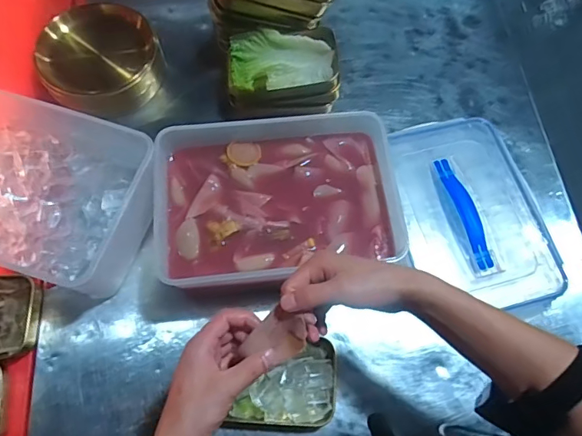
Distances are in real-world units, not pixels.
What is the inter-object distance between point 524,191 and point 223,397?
0.563m

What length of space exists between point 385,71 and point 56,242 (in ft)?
1.983

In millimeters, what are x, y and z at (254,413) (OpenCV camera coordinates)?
(-46, 244, 562)

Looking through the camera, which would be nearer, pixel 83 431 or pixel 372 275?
pixel 372 275

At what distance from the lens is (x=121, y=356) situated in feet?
2.006

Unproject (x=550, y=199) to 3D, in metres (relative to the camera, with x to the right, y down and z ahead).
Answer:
(0.415, -0.030, 0.721)

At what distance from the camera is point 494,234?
675mm

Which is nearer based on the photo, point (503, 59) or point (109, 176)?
point (109, 176)

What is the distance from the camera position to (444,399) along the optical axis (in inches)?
23.52

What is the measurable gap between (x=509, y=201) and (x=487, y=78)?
255 mm

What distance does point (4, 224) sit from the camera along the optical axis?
63.8 centimetres

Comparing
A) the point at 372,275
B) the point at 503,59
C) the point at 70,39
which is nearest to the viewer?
the point at 372,275

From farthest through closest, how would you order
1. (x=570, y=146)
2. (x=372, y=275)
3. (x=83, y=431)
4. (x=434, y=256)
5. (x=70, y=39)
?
(x=570, y=146)
(x=70, y=39)
(x=434, y=256)
(x=83, y=431)
(x=372, y=275)

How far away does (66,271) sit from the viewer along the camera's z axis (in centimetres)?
63.4

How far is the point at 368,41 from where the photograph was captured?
0.835 m

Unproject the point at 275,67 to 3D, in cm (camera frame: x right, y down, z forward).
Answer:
(-2.6, -24.4, 73.2)

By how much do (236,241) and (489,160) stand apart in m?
0.428

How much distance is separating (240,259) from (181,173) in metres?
0.153

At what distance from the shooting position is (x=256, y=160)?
63.8 cm

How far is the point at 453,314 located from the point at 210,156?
39.1cm

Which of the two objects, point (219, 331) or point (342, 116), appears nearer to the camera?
point (219, 331)

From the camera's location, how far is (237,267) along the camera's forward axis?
576 mm

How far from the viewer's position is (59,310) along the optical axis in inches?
24.96
